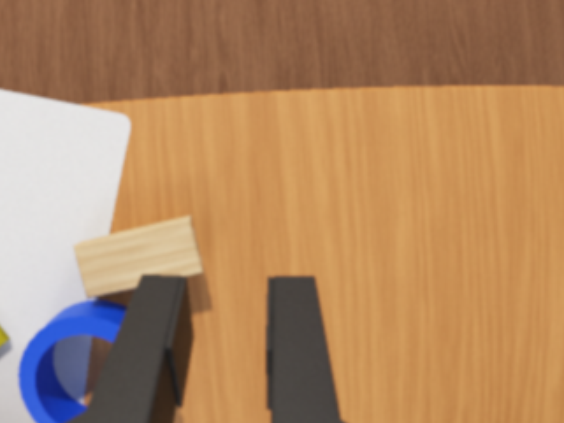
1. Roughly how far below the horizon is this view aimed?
82 deg.
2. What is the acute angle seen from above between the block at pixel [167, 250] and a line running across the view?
13 deg.
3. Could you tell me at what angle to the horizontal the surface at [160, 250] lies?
0 deg.
